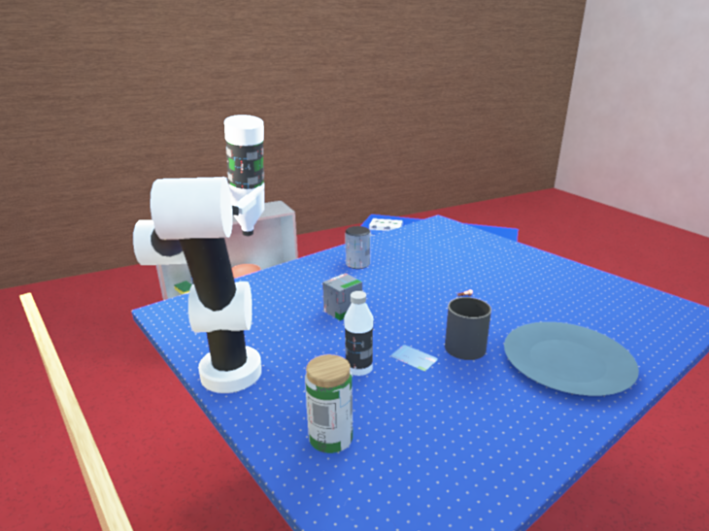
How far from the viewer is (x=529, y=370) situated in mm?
973

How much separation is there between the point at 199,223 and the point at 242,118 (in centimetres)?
55.1

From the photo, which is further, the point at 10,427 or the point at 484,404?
the point at 10,427

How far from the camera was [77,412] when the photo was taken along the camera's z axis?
28.99 inches

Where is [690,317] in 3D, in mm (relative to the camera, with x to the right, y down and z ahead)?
(803, 126, 1171)

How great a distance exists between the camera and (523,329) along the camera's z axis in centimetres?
110.3

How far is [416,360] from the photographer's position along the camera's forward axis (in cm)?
102.6

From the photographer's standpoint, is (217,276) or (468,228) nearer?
(217,276)

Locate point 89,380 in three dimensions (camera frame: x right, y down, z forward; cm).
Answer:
(-113.6, 49.2, 209.9)

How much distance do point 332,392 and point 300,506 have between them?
168mm

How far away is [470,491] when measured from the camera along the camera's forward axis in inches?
28.71

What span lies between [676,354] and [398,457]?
67.1 centimetres

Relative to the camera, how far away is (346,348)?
976mm

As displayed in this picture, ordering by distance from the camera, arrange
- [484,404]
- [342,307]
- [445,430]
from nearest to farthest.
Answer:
[445,430] < [484,404] < [342,307]

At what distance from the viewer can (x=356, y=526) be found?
26.73 inches

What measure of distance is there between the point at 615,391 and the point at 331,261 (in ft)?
2.748

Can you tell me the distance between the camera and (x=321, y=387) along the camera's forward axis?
2.436ft

